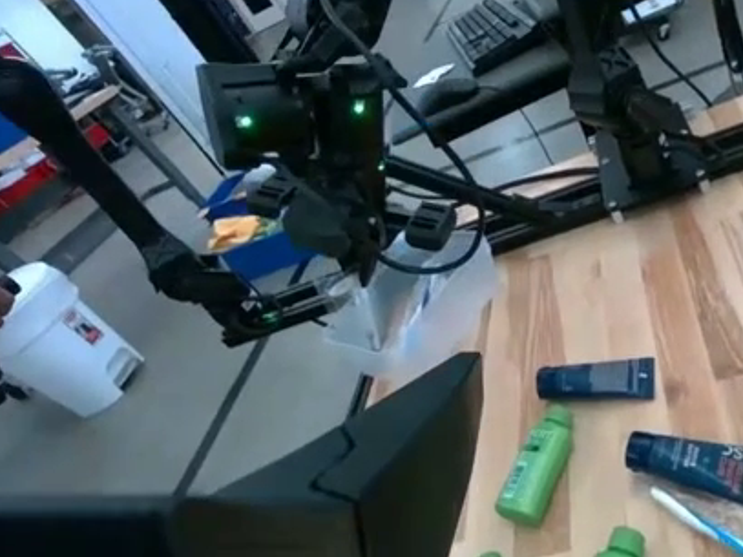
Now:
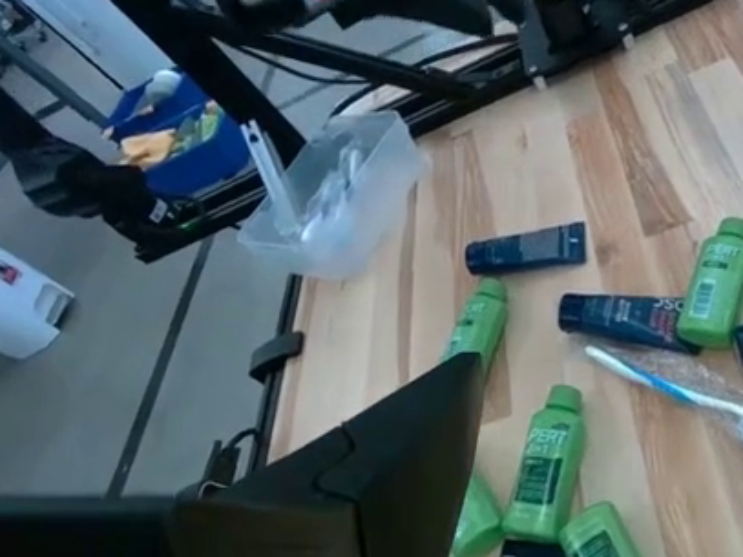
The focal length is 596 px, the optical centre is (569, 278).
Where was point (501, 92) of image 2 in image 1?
[579, 221]
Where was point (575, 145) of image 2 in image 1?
[649, 280]
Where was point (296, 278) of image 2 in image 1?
[367, 379]
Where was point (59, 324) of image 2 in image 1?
[124, 386]
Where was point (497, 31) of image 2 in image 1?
[581, 163]
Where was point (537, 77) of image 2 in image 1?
[615, 212]
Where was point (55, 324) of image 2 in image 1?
[121, 386]
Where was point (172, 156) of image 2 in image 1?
[255, 239]
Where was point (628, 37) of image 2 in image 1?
[705, 182]
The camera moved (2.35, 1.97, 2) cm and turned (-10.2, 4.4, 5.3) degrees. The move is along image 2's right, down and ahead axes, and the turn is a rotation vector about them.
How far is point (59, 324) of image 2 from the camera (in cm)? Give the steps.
In image 1: (124, 386)
Lens distortion: small
Without the rotation = (124, 386) rotated by (10.2, -4.4, -5.3) degrees = (68, 326)
Parallax in x = 68 − 59 = 9 px, too small to triangulate
Depth by eye ≈ 267.1 cm
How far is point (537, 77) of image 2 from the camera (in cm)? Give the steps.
In image 1: (615, 212)
Lens distortion: small
Without the rotation = (615, 212) rotated by (10.2, -4.4, -5.3) degrees = (558, 100)
Parallax in y = 100 − 77 = 23 px
Pixels from centre = 100 − 278 = -178 px
Depth = (focal length × move down − pixels from centre × move ahead) / parallax = (596 × 1.97 − (-178) × 2) / 23 = (1174.12 − (-356)) / 23 = 1530.12 / 23 = 66.5 cm
